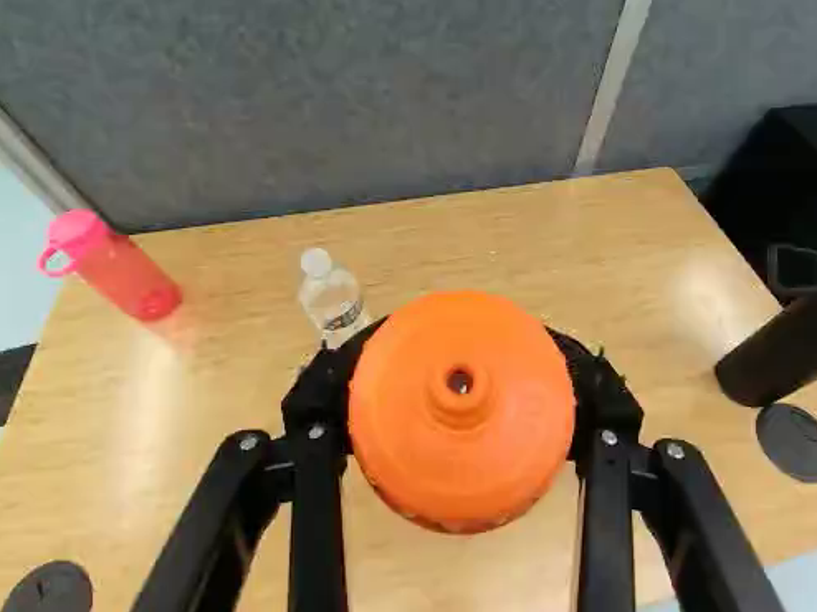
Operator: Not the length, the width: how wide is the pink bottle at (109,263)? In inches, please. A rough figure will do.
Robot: 3 inches
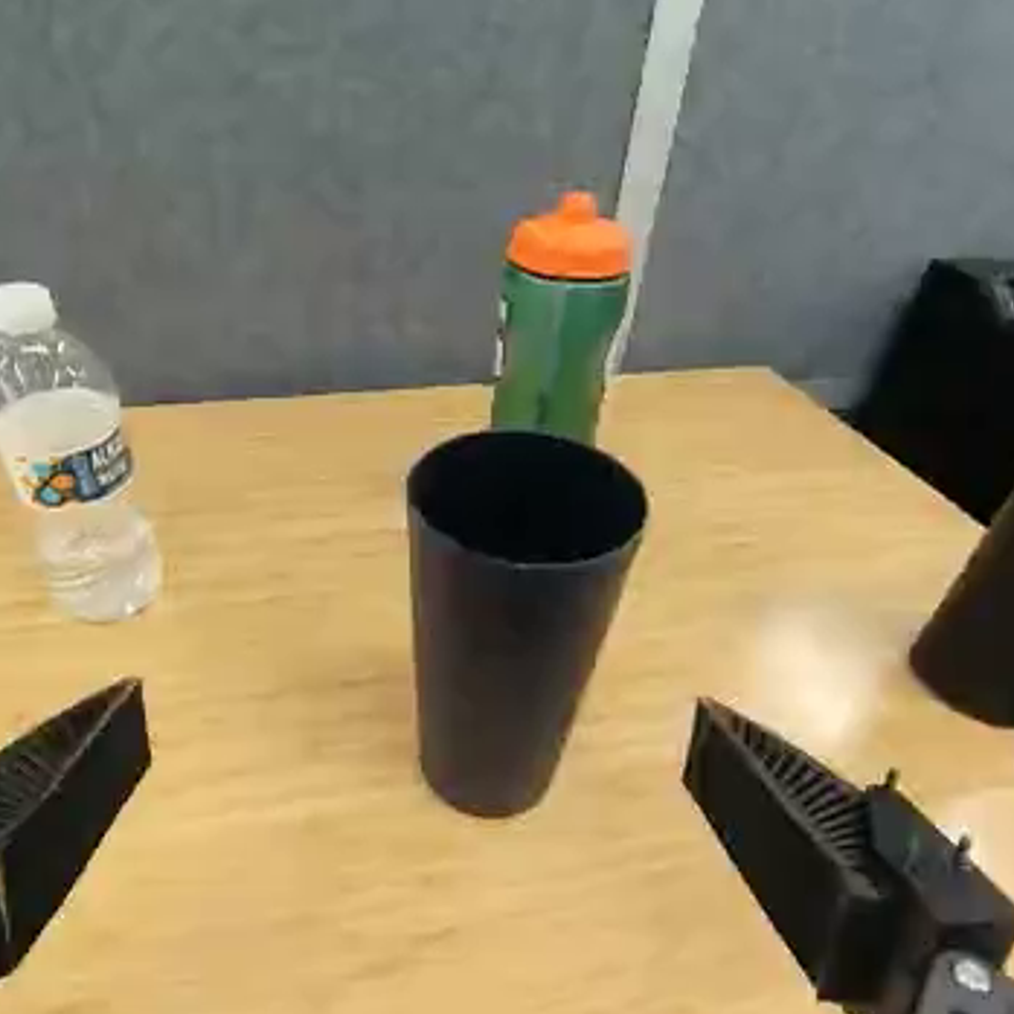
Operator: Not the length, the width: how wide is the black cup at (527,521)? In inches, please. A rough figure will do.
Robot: 3 inches
